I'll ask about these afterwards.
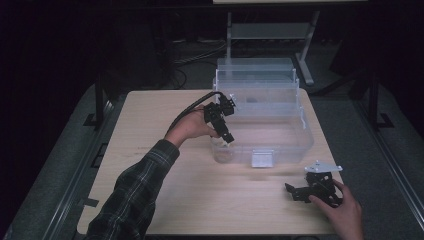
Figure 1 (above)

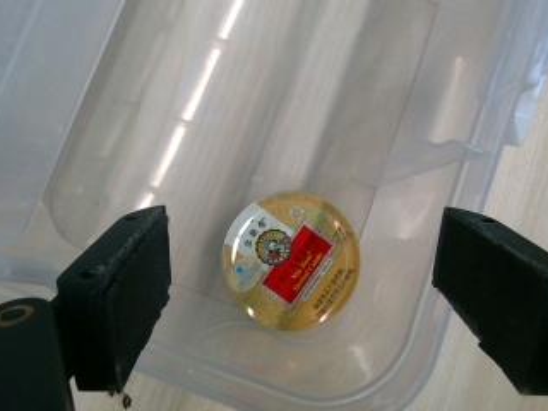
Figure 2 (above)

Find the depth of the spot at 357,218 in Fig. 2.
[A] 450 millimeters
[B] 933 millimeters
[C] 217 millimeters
C
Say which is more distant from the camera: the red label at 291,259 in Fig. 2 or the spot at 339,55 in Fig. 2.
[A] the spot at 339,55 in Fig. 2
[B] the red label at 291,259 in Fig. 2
A
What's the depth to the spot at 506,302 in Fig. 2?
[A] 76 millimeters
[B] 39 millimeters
A
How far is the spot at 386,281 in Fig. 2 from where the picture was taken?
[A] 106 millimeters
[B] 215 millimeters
B
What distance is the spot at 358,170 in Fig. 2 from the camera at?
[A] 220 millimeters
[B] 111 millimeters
A
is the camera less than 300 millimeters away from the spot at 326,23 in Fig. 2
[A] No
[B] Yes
B
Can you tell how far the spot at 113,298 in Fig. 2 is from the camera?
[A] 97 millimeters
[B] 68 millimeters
B
